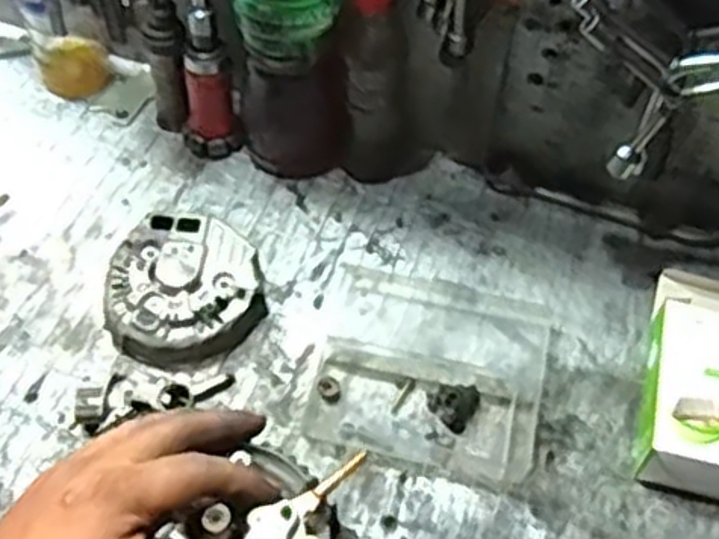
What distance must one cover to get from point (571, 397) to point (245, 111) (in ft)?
1.112

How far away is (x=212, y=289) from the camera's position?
723 millimetres

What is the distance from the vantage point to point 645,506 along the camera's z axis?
2.207 ft

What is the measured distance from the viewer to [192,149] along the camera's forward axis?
0.837 meters

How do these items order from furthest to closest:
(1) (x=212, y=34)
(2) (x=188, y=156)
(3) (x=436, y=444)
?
(2) (x=188, y=156) → (1) (x=212, y=34) → (3) (x=436, y=444)

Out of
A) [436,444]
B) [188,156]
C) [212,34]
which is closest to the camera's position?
[436,444]

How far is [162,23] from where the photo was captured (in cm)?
77.3

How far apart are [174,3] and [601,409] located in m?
0.444

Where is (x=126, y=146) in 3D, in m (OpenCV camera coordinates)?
(-0.198, -0.105, 0.847)

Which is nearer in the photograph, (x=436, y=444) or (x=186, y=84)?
(x=436, y=444)

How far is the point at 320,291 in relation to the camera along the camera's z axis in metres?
0.765

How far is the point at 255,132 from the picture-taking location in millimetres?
802

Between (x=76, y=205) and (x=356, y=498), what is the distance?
33.4cm

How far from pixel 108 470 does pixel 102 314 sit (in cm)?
28.3

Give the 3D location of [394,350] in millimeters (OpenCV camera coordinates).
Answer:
(26, 59, 728)

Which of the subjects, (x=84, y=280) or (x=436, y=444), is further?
(x=84, y=280)

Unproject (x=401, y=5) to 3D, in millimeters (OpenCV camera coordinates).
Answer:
(31, -193, 712)

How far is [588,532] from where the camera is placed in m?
0.659

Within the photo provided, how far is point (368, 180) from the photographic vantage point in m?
0.832

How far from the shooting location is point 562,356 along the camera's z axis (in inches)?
28.93

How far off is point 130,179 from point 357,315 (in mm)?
230

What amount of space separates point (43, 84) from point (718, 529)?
658 mm

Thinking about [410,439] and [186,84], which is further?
[186,84]
